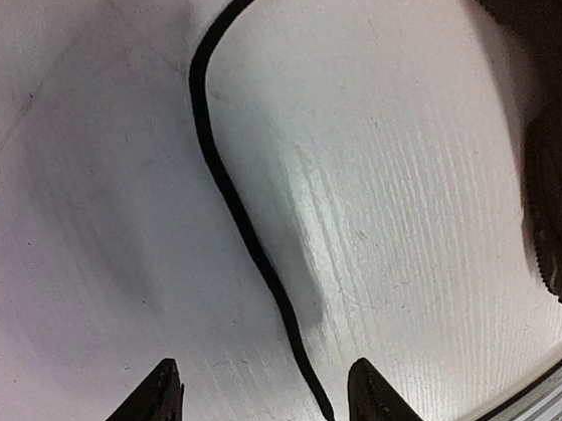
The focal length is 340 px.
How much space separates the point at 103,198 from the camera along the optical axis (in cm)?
9.4

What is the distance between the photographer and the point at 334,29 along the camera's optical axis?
0.094 m

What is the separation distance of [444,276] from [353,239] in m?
0.044

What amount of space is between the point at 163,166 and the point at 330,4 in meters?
0.071

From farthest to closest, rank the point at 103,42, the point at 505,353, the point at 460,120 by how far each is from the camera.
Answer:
the point at 505,353
the point at 460,120
the point at 103,42

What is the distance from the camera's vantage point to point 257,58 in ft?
0.304

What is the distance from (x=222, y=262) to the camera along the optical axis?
10.4 cm

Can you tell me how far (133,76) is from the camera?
0.288ft

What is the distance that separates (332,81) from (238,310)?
7.8 centimetres

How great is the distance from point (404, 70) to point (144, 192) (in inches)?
3.55

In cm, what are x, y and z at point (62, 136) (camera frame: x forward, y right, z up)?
(8.8, -6.6, 2.2)

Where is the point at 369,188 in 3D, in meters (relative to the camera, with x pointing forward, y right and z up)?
(0.107, 0.028, 0.007)

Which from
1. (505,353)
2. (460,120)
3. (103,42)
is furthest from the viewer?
(505,353)

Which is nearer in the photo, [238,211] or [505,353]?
[238,211]

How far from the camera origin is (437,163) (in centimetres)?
10.9

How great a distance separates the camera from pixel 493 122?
0.360 ft

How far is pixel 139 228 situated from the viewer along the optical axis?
9.8cm

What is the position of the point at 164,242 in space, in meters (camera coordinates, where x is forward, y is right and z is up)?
(0.100, -0.035, -0.010)

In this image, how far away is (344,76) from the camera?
9.8cm

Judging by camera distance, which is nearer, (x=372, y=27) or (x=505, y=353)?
(x=372, y=27)

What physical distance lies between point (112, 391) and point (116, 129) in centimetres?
9.7

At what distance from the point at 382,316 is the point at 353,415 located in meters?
0.041

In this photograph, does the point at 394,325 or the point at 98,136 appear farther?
the point at 394,325
